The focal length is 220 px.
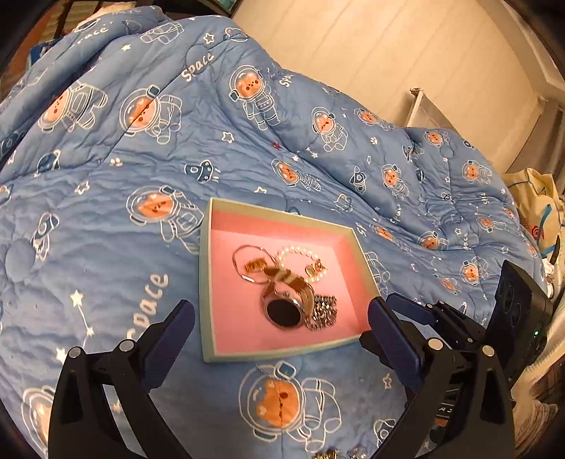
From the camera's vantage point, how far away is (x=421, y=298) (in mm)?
354

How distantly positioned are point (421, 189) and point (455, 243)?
0.229 m

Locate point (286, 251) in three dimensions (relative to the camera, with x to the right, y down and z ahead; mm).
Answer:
(6, 18, 274)

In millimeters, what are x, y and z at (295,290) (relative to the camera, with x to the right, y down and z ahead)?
(15, 61, 245)

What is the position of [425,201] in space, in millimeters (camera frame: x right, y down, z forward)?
(488, -123, 612)

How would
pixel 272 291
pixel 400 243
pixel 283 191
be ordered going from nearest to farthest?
1. pixel 272 291
2. pixel 283 191
3. pixel 400 243

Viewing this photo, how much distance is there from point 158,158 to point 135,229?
0.143m

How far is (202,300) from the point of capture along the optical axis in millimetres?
165

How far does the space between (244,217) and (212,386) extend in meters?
0.174

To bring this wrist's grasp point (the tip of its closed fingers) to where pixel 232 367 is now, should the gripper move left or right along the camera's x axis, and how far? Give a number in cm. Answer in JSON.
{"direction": "left", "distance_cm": 4.1}

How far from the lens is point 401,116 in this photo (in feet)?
3.477

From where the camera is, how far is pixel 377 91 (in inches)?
38.71

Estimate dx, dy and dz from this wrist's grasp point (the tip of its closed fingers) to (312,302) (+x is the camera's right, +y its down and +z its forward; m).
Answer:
(0.034, 0.035, 0.098)

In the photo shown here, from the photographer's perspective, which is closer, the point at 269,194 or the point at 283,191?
the point at 269,194

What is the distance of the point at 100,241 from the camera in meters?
0.157

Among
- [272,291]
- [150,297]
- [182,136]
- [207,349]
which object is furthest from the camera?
[182,136]

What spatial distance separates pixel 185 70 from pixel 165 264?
29.5cm

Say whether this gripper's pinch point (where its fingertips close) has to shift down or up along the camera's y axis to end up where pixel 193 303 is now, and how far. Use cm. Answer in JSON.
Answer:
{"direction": "down", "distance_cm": 2.4}

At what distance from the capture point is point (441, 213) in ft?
1.861

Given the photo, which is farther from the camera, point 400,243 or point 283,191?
point 400,243

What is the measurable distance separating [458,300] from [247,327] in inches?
19.03

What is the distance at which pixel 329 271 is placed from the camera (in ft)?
0.960

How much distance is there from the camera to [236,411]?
129 millimetres

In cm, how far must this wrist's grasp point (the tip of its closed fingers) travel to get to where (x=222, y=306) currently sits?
8.9

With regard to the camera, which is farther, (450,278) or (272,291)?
(450,278)

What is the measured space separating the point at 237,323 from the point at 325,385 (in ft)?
0.364

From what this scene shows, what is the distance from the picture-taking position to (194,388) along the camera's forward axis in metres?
0.128
